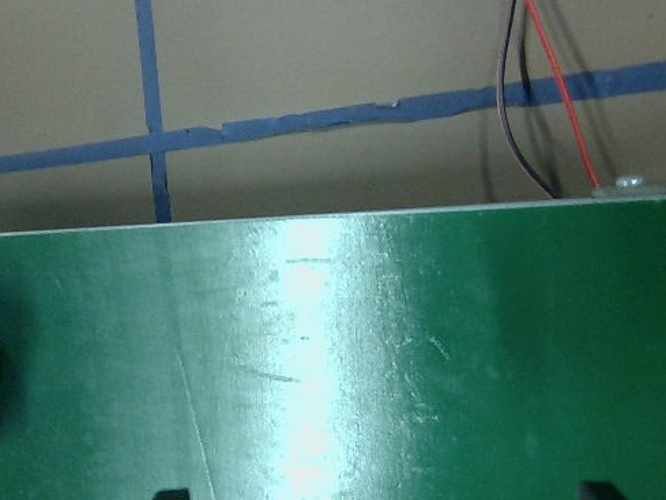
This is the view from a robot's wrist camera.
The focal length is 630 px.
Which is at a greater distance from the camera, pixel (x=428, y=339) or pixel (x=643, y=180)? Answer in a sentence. In terms of distance to the camera, between pixel (x=428, y=339) and pixel (x=643, y=180) the larger belongs to pixel (x=643, y=180).
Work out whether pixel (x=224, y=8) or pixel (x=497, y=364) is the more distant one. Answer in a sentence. Of pixel (x=224, y=8) and pixel (x=497, y=364), the one farther from the camera is pixel (x=224, y=8).
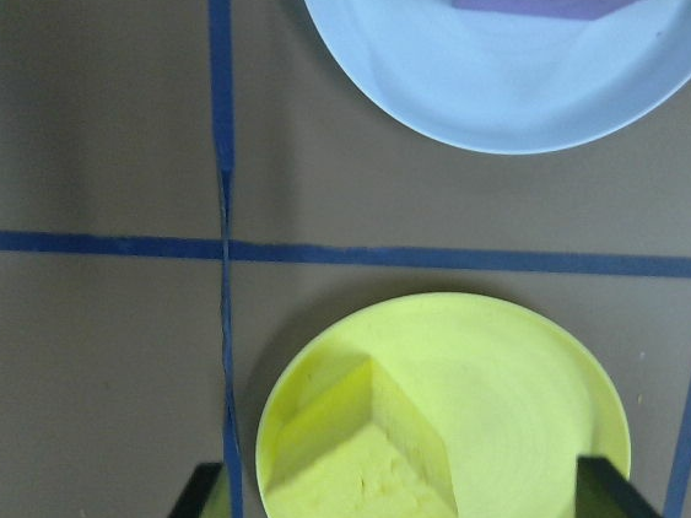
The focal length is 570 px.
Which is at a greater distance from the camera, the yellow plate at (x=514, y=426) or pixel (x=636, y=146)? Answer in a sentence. In terms of distance to the camera, between the yellow plate at (x=514, y=426) and pixel (x=636, y=146) the larger belongs to the yellow plate at (x=514, y=426).
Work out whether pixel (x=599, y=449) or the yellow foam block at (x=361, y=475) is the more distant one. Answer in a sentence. Of pixel (x=599, y=449) and the yellow foam block at (x=361, y=475), the one farther from the camera is pixel (x=599, y=449).
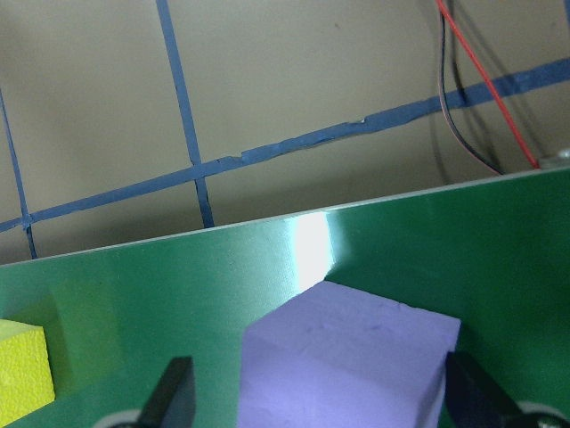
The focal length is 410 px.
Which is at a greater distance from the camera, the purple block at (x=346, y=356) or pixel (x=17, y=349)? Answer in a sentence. In terms of distance to the camera, between the purple block at (x=346, y=356) and pixel (x=17, y=349) the larger belongs to pixel (x=17, y=349).
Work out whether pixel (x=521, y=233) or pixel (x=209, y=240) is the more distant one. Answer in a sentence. Of pixel (x=521, y=233) and pixel (x=209, y=240), the one farther from the camera is pixel (x=209, y=240).
